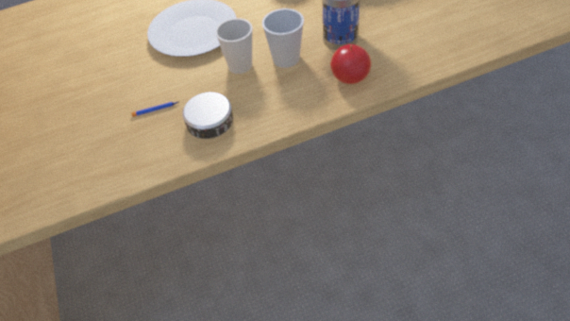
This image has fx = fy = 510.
### Is it the plate at (189, 26) or the cup at (284, 42) that's closer to the camera?
The cup.

### Please tell me the depth of the bottle at (341, 7) as seen from the camera.
About 35.7 inches.

### Estimate the distance between the camera and pixel (159, 42).
About 40.2 inches.

### Judging from the image, how far is pixel (186, 76) from the cup at (284, 42)?
About 8.1 inches.

### Along the viewing direction, how far away is pixel (214, 105)?
About 34.3 inches.

### Tell me the distance between the plate at (189, 26) and the bottle at (341, 7).
About 13.4 inches.

### Depth of pixel (209, 253) from the viewer?
About 59.3 inches.

